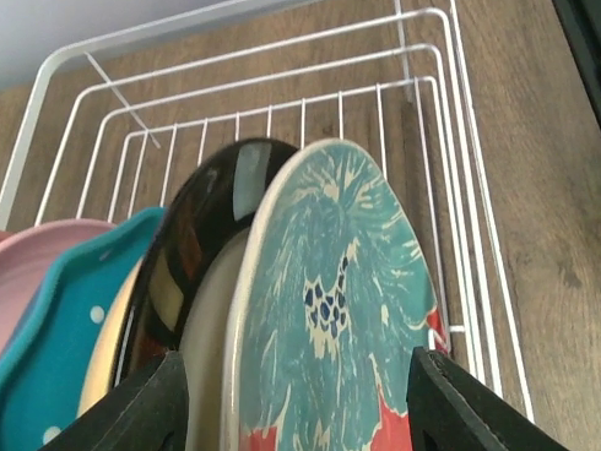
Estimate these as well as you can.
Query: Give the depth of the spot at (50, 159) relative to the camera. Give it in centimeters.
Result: 49.4
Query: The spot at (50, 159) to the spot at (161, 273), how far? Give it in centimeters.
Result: 44.1
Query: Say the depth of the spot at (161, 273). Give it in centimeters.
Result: 12.4
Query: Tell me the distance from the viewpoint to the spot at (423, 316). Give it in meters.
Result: 0.265
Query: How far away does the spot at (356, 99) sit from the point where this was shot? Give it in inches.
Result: 15.8
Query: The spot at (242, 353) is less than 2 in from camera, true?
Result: No
